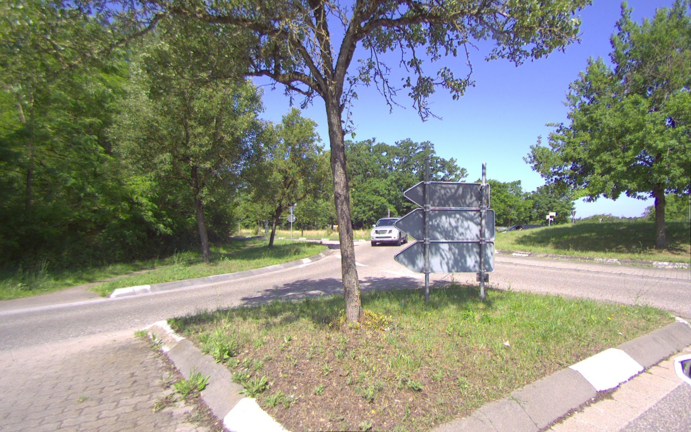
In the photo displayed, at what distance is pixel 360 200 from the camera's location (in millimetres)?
64804

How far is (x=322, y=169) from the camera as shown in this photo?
13.2 feet

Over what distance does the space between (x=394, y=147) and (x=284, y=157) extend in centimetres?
6301

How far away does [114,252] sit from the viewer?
44.8 ft

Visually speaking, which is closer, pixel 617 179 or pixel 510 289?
pixel 510 289

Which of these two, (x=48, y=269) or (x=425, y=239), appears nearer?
(x=425, y=239)

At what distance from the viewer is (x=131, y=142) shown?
10.2 m

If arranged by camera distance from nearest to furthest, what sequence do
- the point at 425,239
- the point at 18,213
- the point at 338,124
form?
the point at 338,124 → the point at 425,239 → the point at 18,213

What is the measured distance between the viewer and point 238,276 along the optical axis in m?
10.1

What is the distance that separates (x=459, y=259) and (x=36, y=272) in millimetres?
10259

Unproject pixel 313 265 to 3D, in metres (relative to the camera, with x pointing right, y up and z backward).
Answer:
(-1.19, -1.56, -12.26)

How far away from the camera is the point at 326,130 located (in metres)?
3.83

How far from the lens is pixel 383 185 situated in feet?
220

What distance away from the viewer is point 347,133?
3.86 meters

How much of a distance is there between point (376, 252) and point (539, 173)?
8214mm

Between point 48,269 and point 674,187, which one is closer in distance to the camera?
point 48,269

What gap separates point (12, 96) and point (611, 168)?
1487cm

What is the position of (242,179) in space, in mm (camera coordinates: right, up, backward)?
(-3871, 1393, -13013)

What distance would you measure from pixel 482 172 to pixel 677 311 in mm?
3781

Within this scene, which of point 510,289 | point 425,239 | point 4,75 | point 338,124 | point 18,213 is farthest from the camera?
point 18,213

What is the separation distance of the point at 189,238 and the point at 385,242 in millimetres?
11823

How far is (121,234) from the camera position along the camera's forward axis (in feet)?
45.4

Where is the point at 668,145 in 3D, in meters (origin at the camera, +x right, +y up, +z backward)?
(10.62, 2.34, -11.73)
